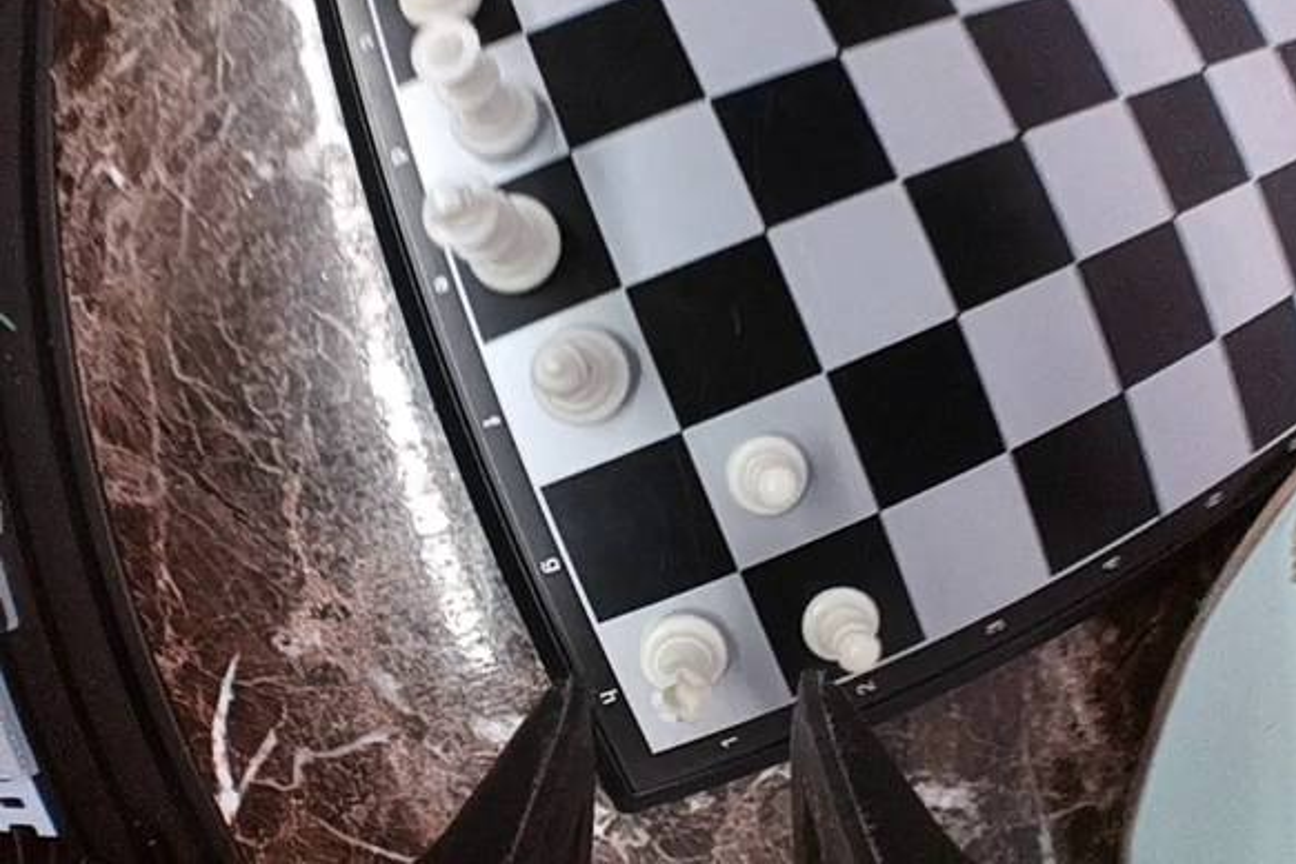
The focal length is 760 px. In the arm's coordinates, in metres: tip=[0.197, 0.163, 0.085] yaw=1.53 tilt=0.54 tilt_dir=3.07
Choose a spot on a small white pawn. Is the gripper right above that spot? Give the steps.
Small white pawn: pixel (836, 625)
Where the gripper would land: (689, 609)
Gap right in the picture ≈ 0.029 m
Gap up in the picture ≈ -0.003 m
Picture right, in the arm's axes = (cos(yaw), sin(yaw)) = (cos(1.53), sin(1.53)) = (0.041, 0.999)
Picture up, in the arm's axes = (-sin(yaw), cos(yaw)) = (-0.999, 0.041)
Move = gap right × picture right + gap up × picture up = 0.029 × (0.041, 0.999) + (-0.003) × (-0.999, 0.041) = (0.004, 0.029) m
Target = tip + move = (0.197, 0.163) + (0.004, 0.029) = (0.201, 0.192) m
Distance to move = √(0.004² + 0.029²) = 0.029 m
Lined up (within 0.02 m)? 0.029 ≥ 0.02, so no
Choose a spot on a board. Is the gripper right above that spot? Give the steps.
Board: pixel (961, 163)
Where the gripper would land: (689, 609)
Gap right in the picture ≈ 0.059 m
Gap up in the picture ≈ 0.094 m
Picture right, in the arm's axes = (cos(yaw), sin(yaw)) = (cos(1.53), sin(1.53)) = (0.041, 0.999)
Picture up, in the arm's axes = (-sin(yaw), cos(yaw)) = (-0.999, 0.041)
Move = gap right × picture right + gap up × picture up = 0.059 × (0.041, 0.999) + 0.094 × (-0.999, 0.041) = (-0.091, 0.063) m
Target = tip + move = (0.197, 0.163) + (-0.091, 0.063) = (0.106, 0.226) m
Distance to move = √((-0.091)² + 0.063²) = 0.111 m
Lined up (within 0.02 m)? 0.111 ≥ 0.02, so no
